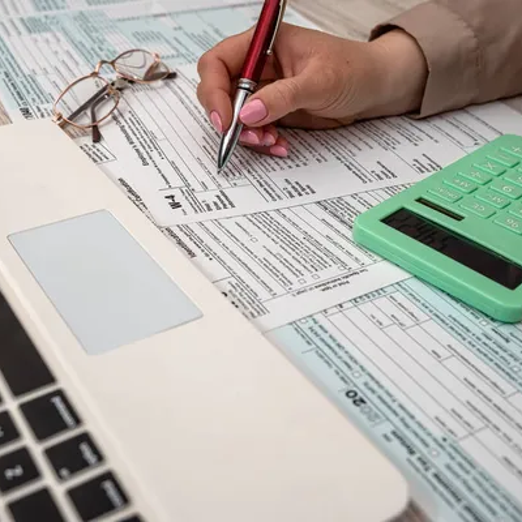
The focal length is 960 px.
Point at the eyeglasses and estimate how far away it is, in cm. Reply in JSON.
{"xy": [105, 90], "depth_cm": 83.6}
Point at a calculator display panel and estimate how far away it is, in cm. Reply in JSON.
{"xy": [458, 248], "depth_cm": 65.2}
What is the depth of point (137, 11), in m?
1.014
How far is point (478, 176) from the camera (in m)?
0.713
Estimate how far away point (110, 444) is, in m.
0.511
